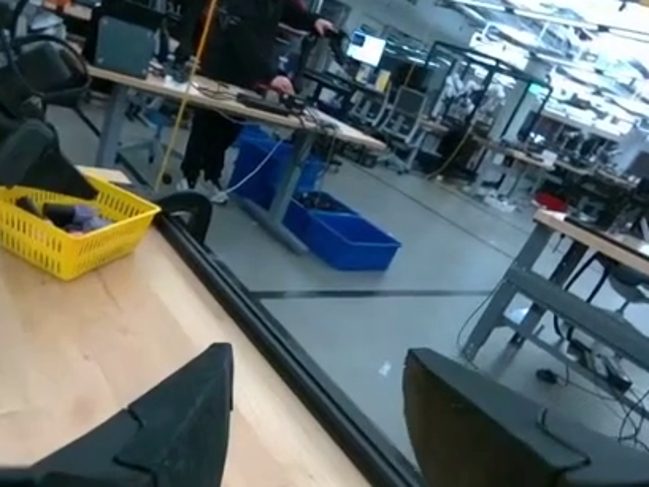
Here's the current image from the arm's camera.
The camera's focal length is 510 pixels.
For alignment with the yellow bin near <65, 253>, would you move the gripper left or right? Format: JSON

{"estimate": "left"}

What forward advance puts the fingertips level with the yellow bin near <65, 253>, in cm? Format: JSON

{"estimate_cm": 35.9}

